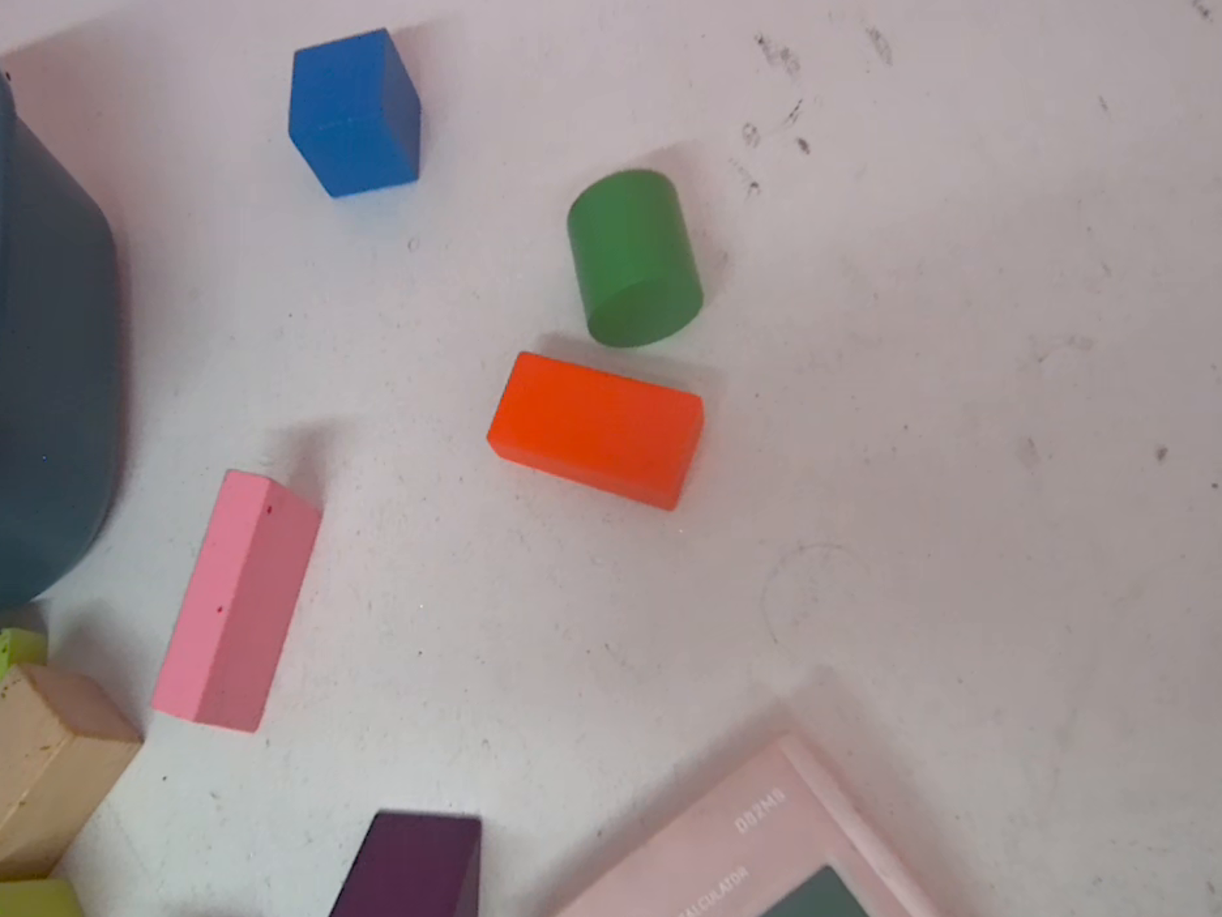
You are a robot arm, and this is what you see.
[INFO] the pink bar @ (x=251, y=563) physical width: 2.8 cm
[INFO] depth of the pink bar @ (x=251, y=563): 22.7 cm
